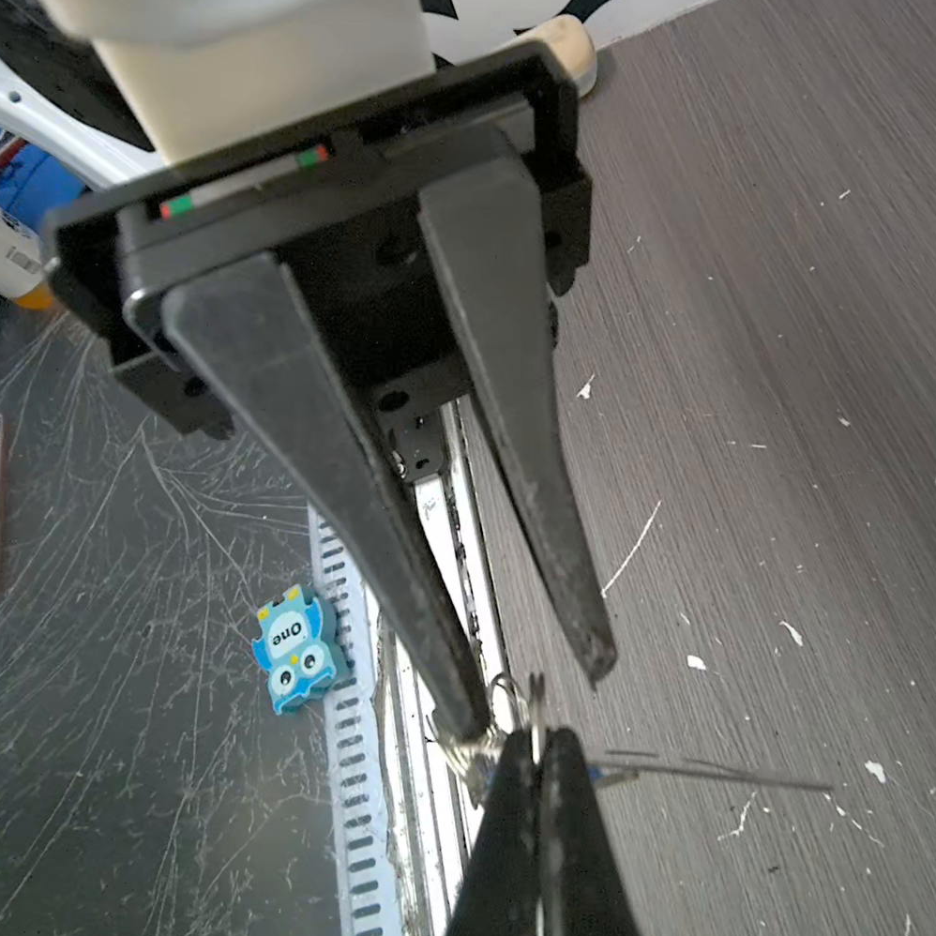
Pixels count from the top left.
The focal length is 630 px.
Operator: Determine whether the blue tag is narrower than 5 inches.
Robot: yes
